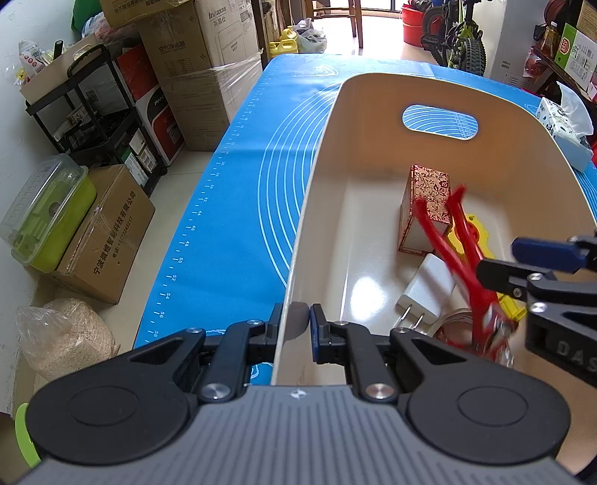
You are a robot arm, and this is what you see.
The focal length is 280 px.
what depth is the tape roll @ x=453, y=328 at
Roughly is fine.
Depth: 19 cm.
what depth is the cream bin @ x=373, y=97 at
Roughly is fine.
Depth: 23 cm.
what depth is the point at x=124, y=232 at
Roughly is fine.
Depth: 79 cm.
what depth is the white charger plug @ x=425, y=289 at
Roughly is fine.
Depth: 20 cm.
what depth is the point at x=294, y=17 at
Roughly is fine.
Depth: 150 cm.
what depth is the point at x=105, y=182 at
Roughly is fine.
Depth: 72 cm.
